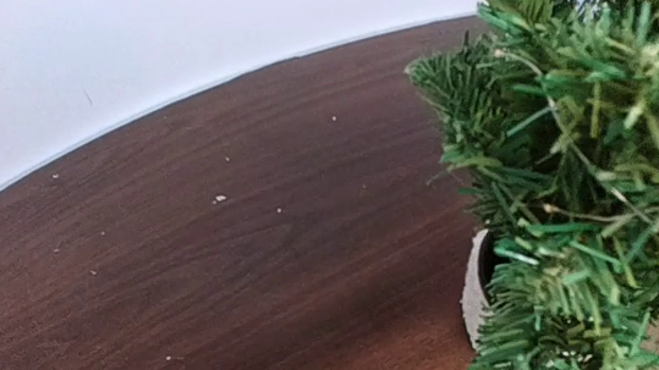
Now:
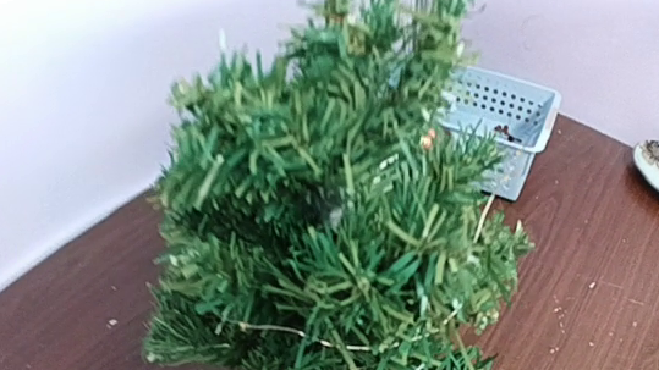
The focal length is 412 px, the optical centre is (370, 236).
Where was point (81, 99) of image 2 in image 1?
out of view
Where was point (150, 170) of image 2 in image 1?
[286, 42]
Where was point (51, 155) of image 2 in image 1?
[177, 2]
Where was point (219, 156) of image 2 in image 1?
moved
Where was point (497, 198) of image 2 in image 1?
out of view
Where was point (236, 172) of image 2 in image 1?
moved
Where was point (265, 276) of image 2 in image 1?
moved
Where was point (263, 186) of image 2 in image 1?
moved
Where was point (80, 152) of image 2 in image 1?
[211, 4]
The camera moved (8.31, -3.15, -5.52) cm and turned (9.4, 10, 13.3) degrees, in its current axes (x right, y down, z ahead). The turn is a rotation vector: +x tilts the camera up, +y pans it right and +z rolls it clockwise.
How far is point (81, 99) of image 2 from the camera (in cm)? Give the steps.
Match in image 1: out of view, so can't triangulate
Depth: about 40.5 cm
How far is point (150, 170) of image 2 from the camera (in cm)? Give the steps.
Match in image 1: (286, 42)
Lens distortion: too large to triangulate
Depth: about 53.3 cm
